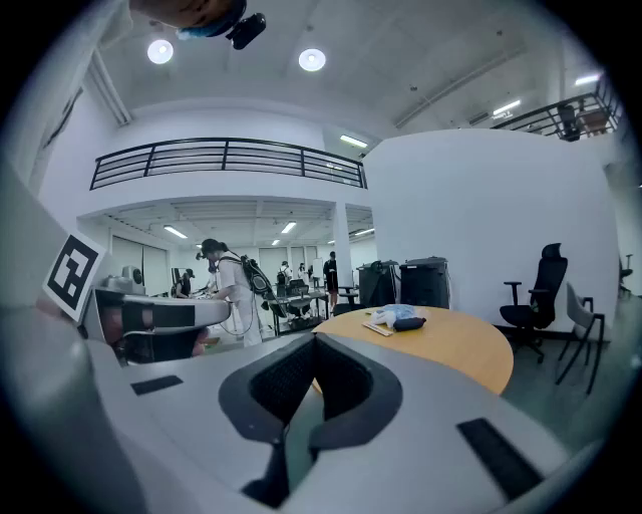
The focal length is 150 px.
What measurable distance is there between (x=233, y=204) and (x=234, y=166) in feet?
2.445

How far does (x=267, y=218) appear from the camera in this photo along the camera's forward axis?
350.0cm

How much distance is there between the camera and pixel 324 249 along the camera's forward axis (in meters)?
5.998

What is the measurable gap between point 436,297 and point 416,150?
2.402 meters

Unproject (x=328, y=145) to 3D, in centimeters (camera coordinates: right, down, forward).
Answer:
(32.7, -389.8, 456.8)

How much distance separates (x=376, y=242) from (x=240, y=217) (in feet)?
10.075

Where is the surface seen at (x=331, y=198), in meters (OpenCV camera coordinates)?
(0.236, -1.118, 2.766)

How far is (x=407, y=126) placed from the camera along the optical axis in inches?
162.31

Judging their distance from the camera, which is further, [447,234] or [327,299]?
[327,299]

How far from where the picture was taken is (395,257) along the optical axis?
2.631 metres

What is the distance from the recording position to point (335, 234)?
289.7 centimetres

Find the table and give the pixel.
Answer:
(456, 347)

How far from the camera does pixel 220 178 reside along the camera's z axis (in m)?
1.952

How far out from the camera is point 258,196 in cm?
222.0

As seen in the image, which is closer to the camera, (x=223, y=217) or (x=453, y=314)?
(x=453, y=314)

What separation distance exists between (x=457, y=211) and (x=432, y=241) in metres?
0.575

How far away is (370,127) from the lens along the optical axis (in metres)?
3.692

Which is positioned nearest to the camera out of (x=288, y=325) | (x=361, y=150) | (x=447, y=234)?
(x=447, y=234)
